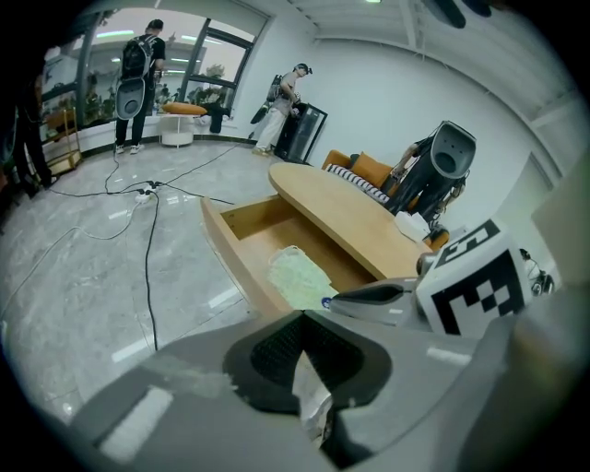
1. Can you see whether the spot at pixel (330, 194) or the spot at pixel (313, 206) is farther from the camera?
spot at pixel (330, 194)
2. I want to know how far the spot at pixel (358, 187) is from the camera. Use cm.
140.2
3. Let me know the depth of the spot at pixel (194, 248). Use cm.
54.8
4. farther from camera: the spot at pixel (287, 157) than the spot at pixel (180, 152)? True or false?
true
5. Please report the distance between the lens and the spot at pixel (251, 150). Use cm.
200.0
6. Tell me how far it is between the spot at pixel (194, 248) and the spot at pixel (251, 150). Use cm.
212.0
